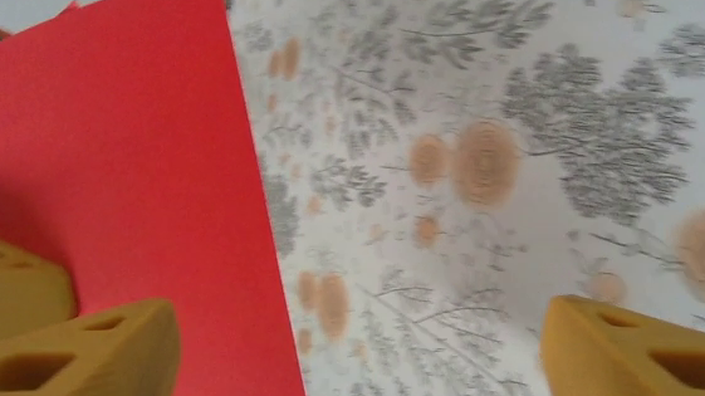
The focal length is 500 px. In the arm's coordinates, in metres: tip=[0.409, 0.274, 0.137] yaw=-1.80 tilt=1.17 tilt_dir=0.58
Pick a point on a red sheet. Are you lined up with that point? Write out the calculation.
Red sheet: pixel (118, 192)
Where the gripper would land if lowered vertically: (695, 294)
Offset right in the image ≈ -0.068 m
Offset up in the image ≈ 0.029 m
Image right, in the arm's axes = (cos(yaw), sin(yaw)) = (cos(-1.80), sin(-1.80)) = (-0.227, -0.974)
Image up, in the arm's axes = (-sin(yaw), cos(yaw)) = (0.974, -0.227)
Move = offset right × image right + offset up × image up = -0.068 × (-0.227, -0.974) + 0.029 × (0.974, -0.227) = (0.044, 0.060) m
Target = tip + move = (0.409, 0.274) + (0.044, 0.060) = (0.453, 0.334) m
Length of the move = √(0.044² + 0.060²) = 0.074 m
Lined up (within 0.02 m)? 0.074 ≥ 0.02, so no
